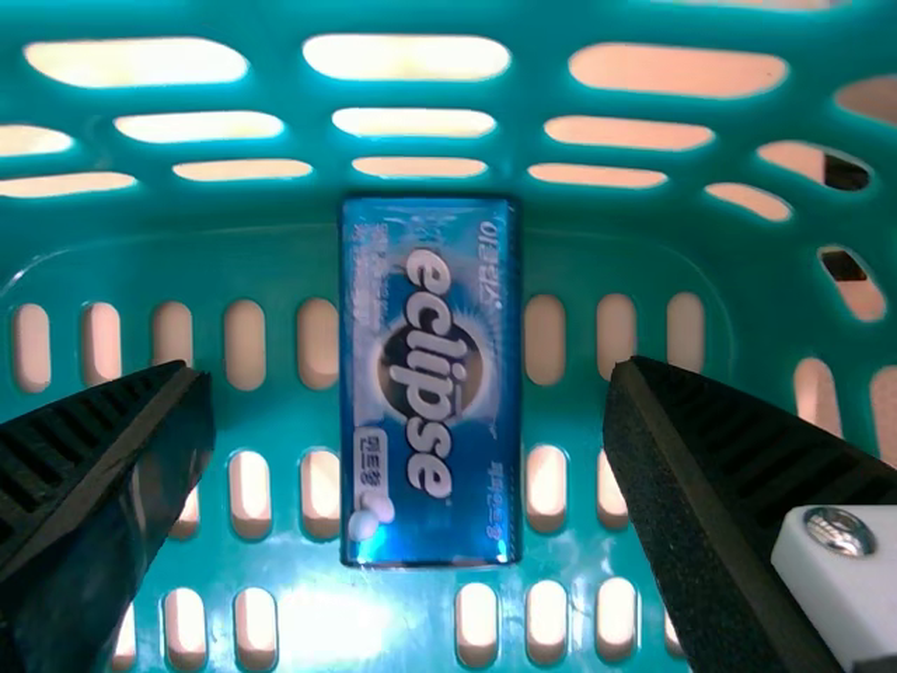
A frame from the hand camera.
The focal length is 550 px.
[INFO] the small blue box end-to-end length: 8 centimetres
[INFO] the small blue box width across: 4 centimetres
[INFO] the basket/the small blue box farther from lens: The small blue box
